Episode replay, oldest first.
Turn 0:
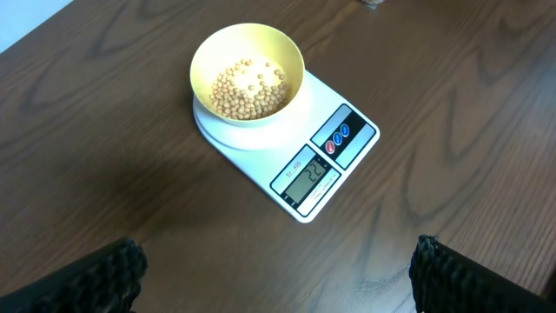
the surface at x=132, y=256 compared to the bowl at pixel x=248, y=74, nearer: the surface at x=132, y=256
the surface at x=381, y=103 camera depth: 0.38 m
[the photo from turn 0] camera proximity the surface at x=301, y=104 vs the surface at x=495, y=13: the surface at x=301, y=104
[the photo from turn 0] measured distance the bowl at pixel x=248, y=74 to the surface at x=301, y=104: 0.07 m
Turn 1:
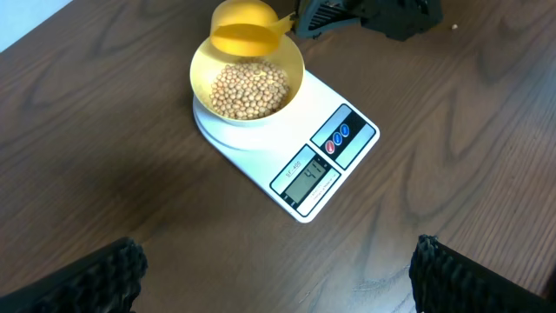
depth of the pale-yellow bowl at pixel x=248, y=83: 0.33 m
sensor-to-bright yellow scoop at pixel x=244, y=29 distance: 0.24 m
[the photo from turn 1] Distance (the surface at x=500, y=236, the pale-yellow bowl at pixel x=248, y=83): 0.34 m
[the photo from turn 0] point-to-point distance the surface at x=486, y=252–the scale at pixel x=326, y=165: 0.21 m
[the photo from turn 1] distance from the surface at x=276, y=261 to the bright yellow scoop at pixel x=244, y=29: 0.24 m
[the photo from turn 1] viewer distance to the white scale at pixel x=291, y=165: 0.33 m
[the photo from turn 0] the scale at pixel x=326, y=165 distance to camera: 0.33 m
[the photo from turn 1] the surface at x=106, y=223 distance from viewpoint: 0.32 m
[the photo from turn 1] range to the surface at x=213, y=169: 0.34 m
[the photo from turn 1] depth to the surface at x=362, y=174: 0.35 m
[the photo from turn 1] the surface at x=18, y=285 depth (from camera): 0.30 m
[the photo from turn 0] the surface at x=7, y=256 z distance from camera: 0.31 m
